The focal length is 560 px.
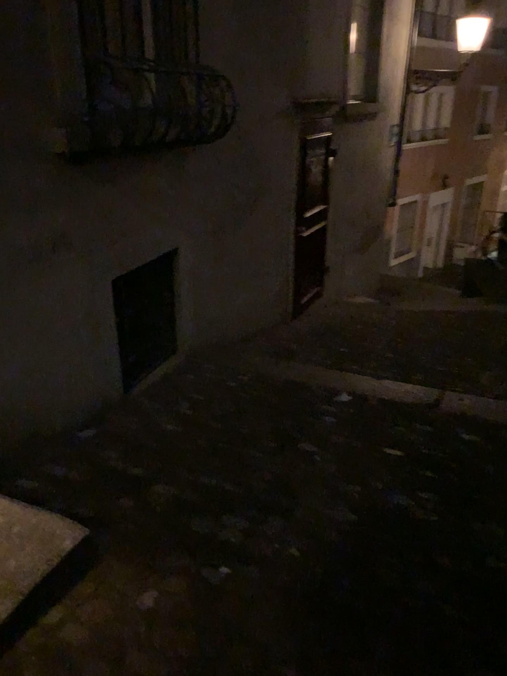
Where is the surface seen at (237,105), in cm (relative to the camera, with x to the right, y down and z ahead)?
(-11, -164, 409)

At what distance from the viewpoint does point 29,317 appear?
2377 mm

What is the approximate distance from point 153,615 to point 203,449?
41.8 inches

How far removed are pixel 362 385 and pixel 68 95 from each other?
234 centimetres

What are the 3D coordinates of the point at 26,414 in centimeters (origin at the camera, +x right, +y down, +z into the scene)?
(-99, 37, 245)

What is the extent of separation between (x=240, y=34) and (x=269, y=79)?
0.67 m

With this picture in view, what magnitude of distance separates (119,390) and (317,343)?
1920 mm

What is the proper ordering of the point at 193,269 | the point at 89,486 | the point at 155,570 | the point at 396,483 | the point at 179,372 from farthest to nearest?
the point at 193,269
the point at 179,372
the point at 396,483
the point at 89,486
the point at 155,570

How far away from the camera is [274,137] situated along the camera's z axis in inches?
193

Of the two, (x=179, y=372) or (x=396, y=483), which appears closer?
(x=396, y=483)

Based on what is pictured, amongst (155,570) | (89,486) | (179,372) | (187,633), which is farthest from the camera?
(179,372)

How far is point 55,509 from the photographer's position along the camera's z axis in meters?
2.00

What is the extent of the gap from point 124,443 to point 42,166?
1.28m

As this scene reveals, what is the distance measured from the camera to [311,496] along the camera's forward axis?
2285 mm

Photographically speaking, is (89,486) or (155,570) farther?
(89,486)

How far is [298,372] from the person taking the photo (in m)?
3.79

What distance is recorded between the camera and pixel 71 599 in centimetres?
163

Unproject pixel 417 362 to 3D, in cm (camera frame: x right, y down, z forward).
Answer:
(129, 24, 437)

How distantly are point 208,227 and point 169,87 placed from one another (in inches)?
53.7

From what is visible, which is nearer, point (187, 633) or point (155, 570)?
point (187, 633)

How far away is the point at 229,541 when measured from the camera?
77.4 inches

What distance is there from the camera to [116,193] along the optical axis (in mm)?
2877

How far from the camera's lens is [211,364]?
3.86 meters
